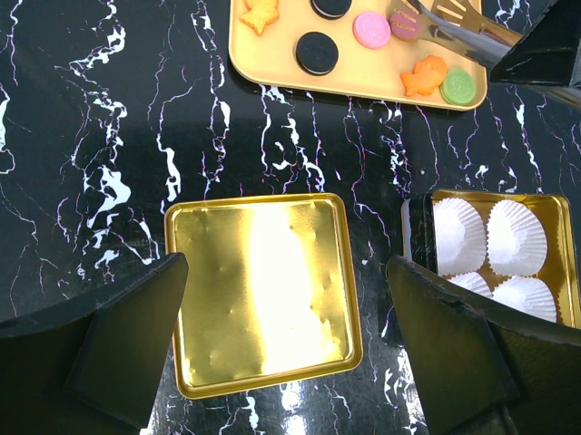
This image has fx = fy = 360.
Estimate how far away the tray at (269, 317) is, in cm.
34.3
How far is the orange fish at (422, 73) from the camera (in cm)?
43.4
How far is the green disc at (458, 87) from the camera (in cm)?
43.4
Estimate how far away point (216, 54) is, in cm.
36.5
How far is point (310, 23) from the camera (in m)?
0.391
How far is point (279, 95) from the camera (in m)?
0.375
